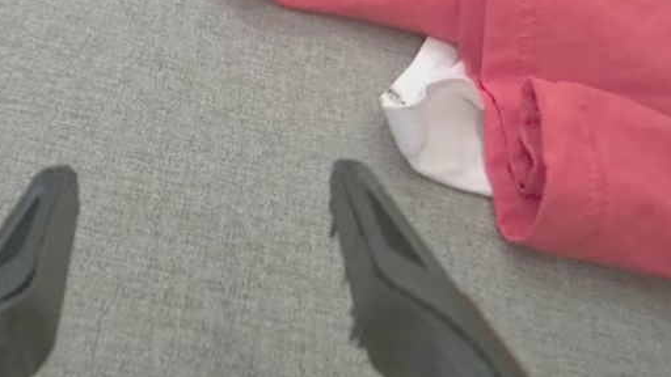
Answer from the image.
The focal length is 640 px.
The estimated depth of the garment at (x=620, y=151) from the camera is 194mm.
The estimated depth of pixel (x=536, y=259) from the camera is 191mm.
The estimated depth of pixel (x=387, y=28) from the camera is 233mm.
